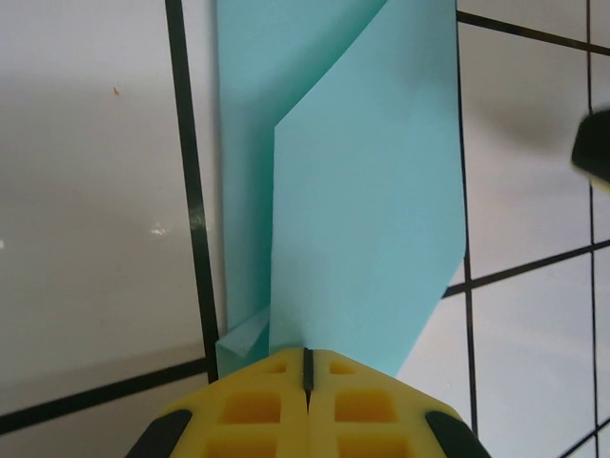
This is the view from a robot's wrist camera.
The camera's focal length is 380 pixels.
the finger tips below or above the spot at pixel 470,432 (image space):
above
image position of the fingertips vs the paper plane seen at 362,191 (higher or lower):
lower
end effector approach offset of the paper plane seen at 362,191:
4 cm
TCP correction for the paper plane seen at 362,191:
right 2 cm, up 3 cm
